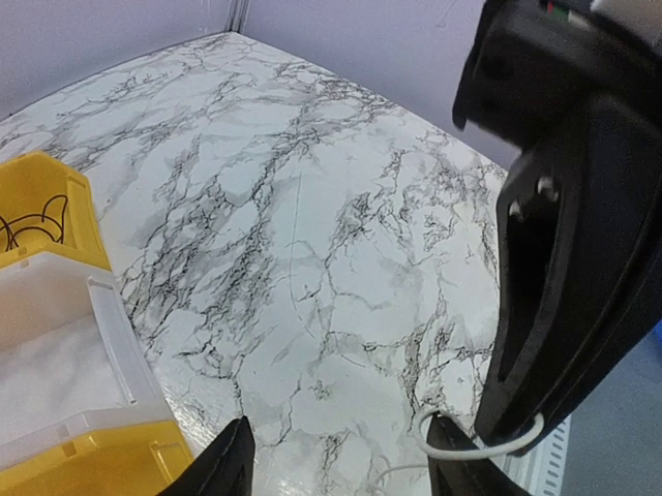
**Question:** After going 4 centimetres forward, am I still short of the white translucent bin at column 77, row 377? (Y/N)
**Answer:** Y.

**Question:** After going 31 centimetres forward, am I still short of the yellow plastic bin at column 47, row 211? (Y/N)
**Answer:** N.

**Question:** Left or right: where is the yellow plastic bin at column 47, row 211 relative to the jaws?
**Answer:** Left.

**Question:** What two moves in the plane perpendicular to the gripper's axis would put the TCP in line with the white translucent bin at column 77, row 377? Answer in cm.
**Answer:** Left: 19.3 centimetres, down: 7.7 centimetres.

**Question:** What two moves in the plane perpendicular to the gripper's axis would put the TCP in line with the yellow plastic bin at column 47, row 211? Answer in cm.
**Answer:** Left: 26.9 centimetres, up: 2.2 centimetres.

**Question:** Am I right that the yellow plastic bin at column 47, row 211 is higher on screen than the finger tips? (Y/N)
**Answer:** Y.

